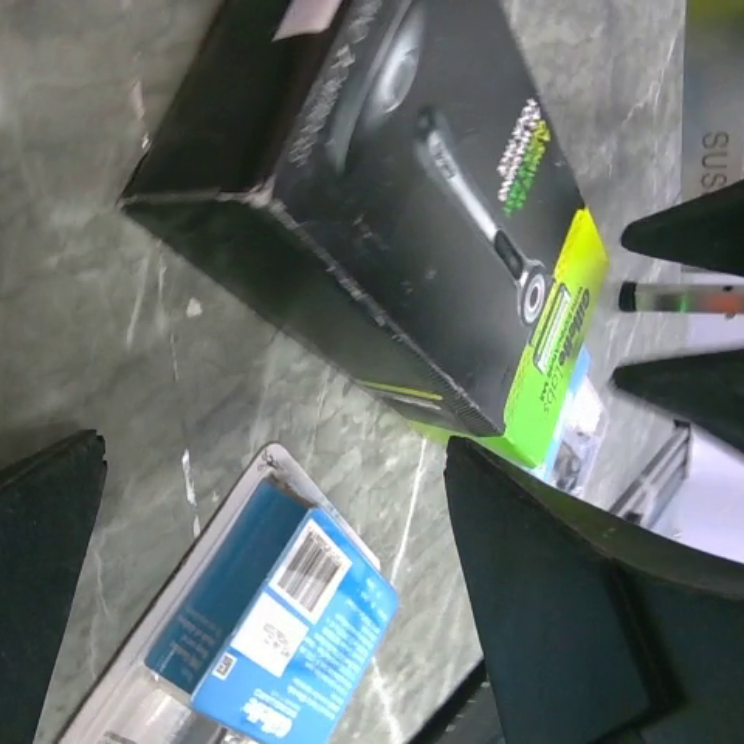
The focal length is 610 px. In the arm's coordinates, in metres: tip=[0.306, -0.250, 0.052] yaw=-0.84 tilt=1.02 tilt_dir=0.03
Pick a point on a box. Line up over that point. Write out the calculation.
Box: pixel (355, 163)
Going straight down, the gripper lands at: (175, 418)
Error right in the picture ≈ 0.009 m
Error up in the picture ≈ 0.067 m
Picture right, in the arm's axes = (cos(yaw), sin(yaw)) = (cos(-0.84), sin(-0.84)) = (0.667, -0.745)
Picture up, in the arm's axes = (-sin(yaw), cos(yaw)) = (0.745, 0.667)
Move = error right × picture right + error up × picture up = 0.009 × (0.667, -0.745) + 0.067 × (0.745, 0.667) = (0.056, 0.038) m
New position = tip + move = (0.306, -0.250) + (0.056, 0.038) = (0.362, -0.212) m
Length of the move = √(0.056² + 0.038²) = 0.068 m
Lined up before the move (within 0.02 m)? 0.068 ≥ 0.02, so no
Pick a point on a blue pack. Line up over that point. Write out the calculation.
Blue pack: pixel (270, 644)
Going straight down, the gripper lands at: (175, 418)
Error right in the picture ≈ 0.020 m
Error up in the picture ≈ -0.073 m
Picture right, in the arm's axes = (cos(yaw), sin(yaw)) = (cos(-0.84), sin(-0.84)) = (0.667, -0.745)
Picture up, in the arm's axes = (-sin(yaw), cos(yaw)) = (0.745, 0.667)
Move = error right × picture right + error up × picture up = 0.020 × (0.667, -0.745) + (-0.073) × (0.745, 0.667) = (-0.041, -0.064) m
New position = tip + move = (0.306, -0.250) + (-0.041, -0.064) = (0.265, -0.314) m
Length of the move = √((-0.041)² + (-0.064)²) = 0.076 m
Lined up before the move (within 0.02 m)? 0.076 ≥ 0.02, so no
